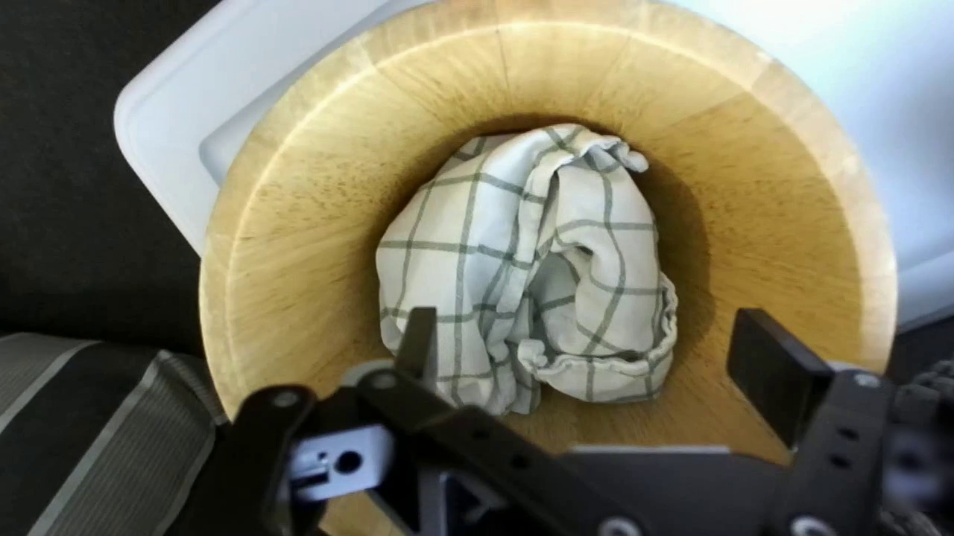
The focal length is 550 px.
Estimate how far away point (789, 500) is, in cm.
7.4
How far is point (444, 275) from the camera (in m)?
0.297
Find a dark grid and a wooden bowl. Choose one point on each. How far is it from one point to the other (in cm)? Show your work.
Dark grid: pixel (507, 246), depth ≈ 30.3 cm
Wooden bowl: pixel (791, 193), depth ≈ 23.7 cm
Offset across the image ≈ 12.1 cm
Depth offset = 30.3 - 23.7 = 6.6 cm
Straight-line distance = √(offset across the image² + depth offset²) = √(12.1² + 6.6²) = 13.8 cm
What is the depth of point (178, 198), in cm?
39.1
